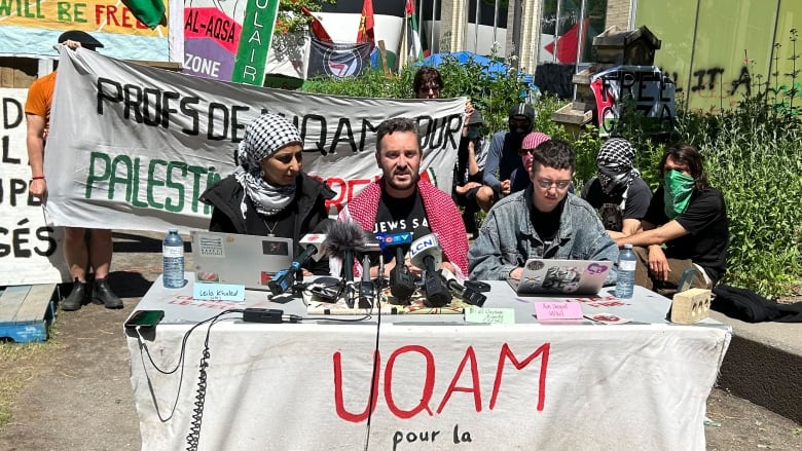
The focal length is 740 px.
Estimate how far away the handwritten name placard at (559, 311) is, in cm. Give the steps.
Edge pixels: (534, 312), (582, 310)
Real size parallel to the image plane ≈ 19.6 cm
Size in pixels = √((582 - 534)² + (312 - 310)²) = 48 px
Distance from the camera = focal length × real size / size in pixels = 740 × 19.6 / 48 = 302.2 cm
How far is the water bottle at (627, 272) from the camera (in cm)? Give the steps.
Edge pixels: (628, 244), (623, 298)
Real size parallel to the image plane ≈ 25.5 cm
Size in pixels = √((628 - 623)² + (298 - 244)²) = 54 px
Distance from the camera = focal length × real size / size in pixels = 740 × 25.5 / 54 = 349.4 cm
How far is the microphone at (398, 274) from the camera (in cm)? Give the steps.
Edge pixels: (394, 232), (399, 304)
Real size parallel to the image plane ≈ 29.8 cm
Size in pixels = √((399 - 394)² + (304 - 232)²) = 72 px
Distance from the camera = focal length × real size / size in pixels = 740 × 29.8 / 72 = 306.3 cm
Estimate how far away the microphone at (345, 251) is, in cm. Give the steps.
Edge pixels: (357, 224), (345, 302)
Real size parallel to the image plane ≈ 33.9 cm
Size in pixels = √((357 - 345)² + (302 - 224)²) = 79 px
Distance from the camera = focal length × real size / size in pixels = 740 × 33.9 / 79 = 317.5 cm
